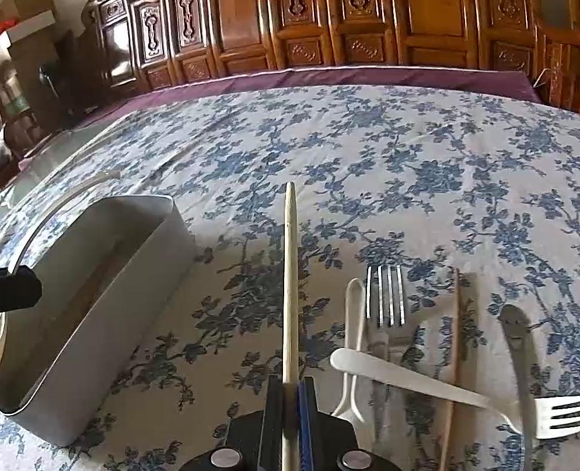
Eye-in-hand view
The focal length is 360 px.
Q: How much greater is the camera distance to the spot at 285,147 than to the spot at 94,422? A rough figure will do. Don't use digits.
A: Twenty-four centimetres.
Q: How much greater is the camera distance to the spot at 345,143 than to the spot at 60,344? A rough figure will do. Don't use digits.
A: Fifteen centimetres.
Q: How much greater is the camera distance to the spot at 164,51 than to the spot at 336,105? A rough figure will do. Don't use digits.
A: Ninety centimetres.
